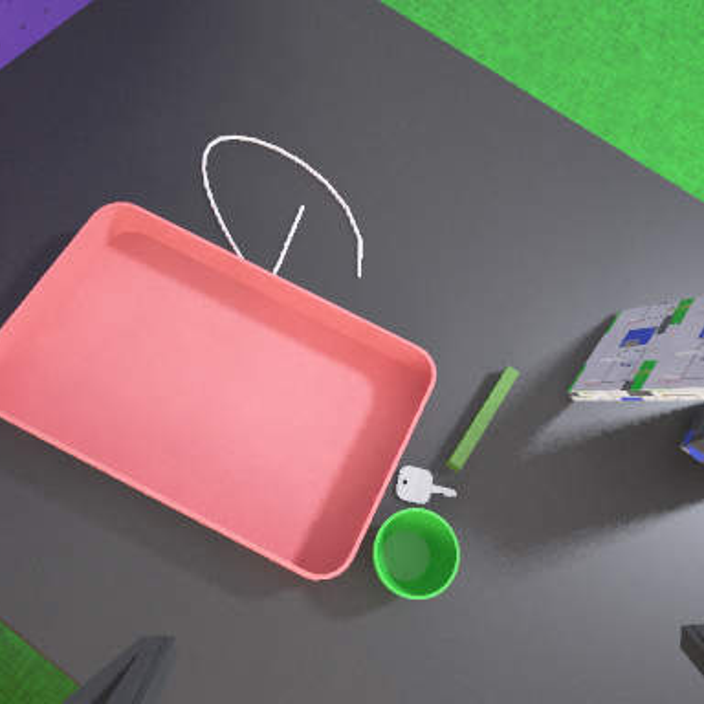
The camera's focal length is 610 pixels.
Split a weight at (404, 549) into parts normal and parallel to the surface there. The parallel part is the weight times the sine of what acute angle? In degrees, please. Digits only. 0
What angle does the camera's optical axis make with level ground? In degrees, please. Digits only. 69
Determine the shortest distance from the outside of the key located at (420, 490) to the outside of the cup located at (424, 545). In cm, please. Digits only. 1.6
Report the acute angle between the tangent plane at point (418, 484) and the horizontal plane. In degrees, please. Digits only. 0
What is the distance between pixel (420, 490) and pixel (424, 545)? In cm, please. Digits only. 3.8
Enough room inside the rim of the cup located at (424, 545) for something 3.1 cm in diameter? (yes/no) yes
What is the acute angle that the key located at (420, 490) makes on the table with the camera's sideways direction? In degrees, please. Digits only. 13
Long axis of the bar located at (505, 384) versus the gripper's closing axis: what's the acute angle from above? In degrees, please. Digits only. 55
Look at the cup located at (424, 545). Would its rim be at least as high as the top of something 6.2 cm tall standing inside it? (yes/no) no
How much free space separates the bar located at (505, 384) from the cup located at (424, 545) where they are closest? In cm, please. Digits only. 4.6
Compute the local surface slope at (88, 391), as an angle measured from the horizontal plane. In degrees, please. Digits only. 0
